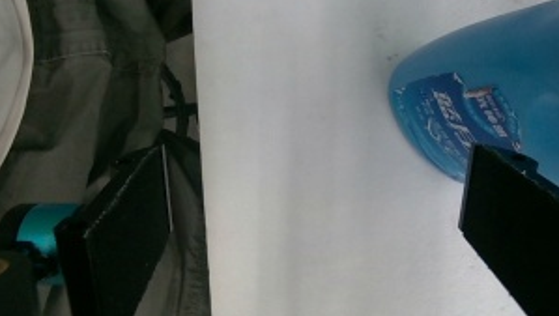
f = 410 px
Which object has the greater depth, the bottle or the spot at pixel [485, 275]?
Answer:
the spot at pixel [485, 275]
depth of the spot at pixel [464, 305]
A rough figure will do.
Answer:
27 cm
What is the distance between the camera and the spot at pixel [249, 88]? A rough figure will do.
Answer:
26 cm
